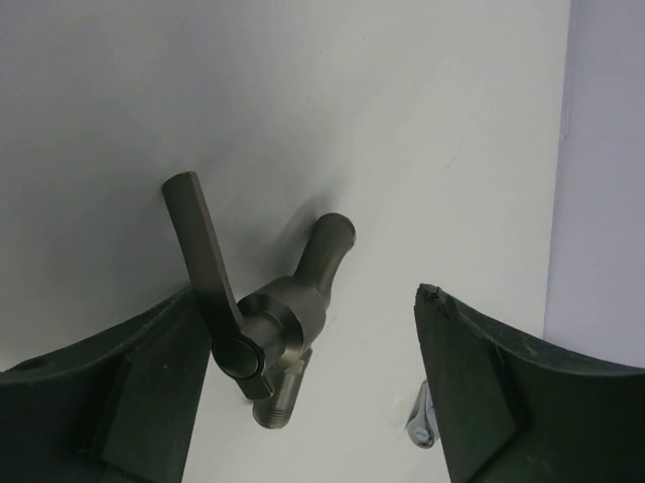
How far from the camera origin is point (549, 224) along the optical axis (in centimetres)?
49.8

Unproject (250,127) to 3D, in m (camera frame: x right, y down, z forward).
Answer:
(-0.026, -0.042, 0.142)

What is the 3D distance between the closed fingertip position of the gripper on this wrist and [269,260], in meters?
0.03

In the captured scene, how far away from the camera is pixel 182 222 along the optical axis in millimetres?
122

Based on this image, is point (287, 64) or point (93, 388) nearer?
point (93, 388)

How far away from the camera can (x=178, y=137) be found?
0.409 feet

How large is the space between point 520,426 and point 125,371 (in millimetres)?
77

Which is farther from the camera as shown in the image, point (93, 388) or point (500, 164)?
point (500, 164)

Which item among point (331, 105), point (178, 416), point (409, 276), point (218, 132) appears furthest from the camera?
point (409, 276)

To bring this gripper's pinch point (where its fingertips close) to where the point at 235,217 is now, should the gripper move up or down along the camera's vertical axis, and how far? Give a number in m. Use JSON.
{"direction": "up", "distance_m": 0.028}

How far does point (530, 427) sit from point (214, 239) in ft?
0.31

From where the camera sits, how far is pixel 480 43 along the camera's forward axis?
8.96 inches

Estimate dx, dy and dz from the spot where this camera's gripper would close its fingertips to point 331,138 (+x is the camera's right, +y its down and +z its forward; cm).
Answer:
(0.7, -6.4, 2.3)

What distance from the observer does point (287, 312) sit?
0.14 meters

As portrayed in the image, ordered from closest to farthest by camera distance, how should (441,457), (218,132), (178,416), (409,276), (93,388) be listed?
1. (93,388)
2. (178,416)
3. (218,132)
4. (409,276)
5. (441,457)

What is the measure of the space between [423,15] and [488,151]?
134mm

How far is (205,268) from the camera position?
0.401 feet

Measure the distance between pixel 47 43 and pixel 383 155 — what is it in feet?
0.48

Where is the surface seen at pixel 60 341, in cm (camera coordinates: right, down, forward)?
(-8.2, 3.1, 12.2)

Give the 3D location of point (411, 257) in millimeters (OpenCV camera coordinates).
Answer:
(59, 9, 266)

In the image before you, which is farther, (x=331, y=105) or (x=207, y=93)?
(x=331, y=105)

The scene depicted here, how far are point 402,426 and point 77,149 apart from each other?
1.243 feet

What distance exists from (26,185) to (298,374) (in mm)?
127

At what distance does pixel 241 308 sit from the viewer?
0.450ft

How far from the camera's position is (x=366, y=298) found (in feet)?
0.80

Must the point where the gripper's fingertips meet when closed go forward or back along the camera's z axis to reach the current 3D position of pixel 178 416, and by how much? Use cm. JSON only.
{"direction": "back", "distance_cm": 3.9}

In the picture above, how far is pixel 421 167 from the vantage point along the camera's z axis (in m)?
0.23
